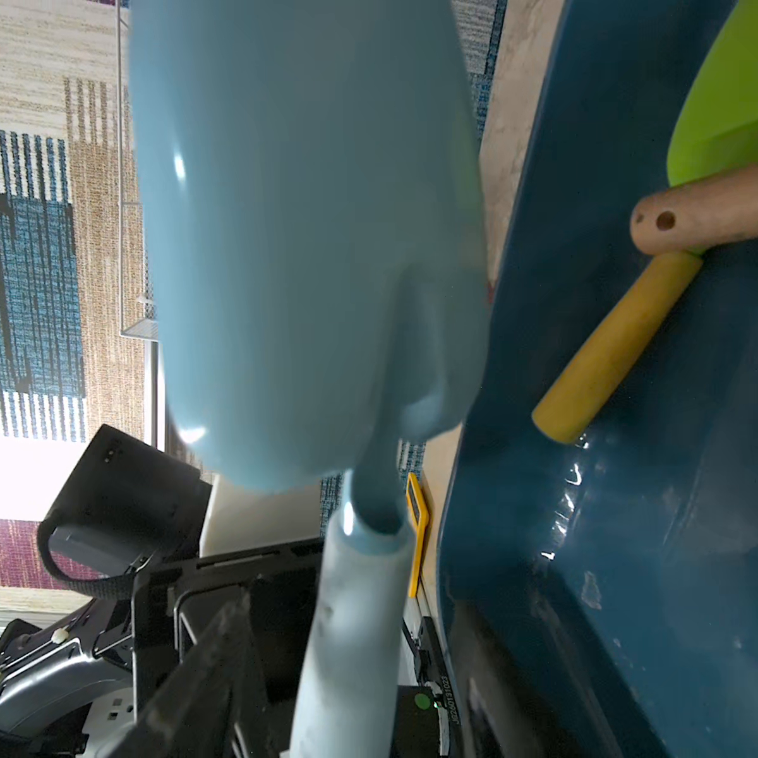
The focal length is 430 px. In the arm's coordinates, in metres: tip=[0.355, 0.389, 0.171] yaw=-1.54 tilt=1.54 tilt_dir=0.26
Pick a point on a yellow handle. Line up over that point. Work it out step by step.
Yellow handle: pixel (615, 347)
Spot straight below the gripper: (350, 618)
Offset right in the image ≈ -0.004 m
Offset up in the image ≈ 0.127 m
Image right, in the arm's axes = (cos(yaw), sin(yaw)) = (cos(-1.54), sin(-1.54)) = (0.031, -1.000)
Image up, in the arm's axes = (-sin(yaw), cos(yaw)) = (1.000, 0.031)
Move = offset right × image right + offset up × image up = -0.004 × (0.031, -1.000) + 0.127 × (1.000, 0.031) = (0.127, 0.008) m
Target = tip + move = (0.355, 0.389) + (0.127, 0.008) = (0.482, 0.397) m
Distance to move = √(0.127² + 0.008²) = 0.127 m
Lined up before the move (within 0.02 m)? 0.127 ≥ 0.02, so no
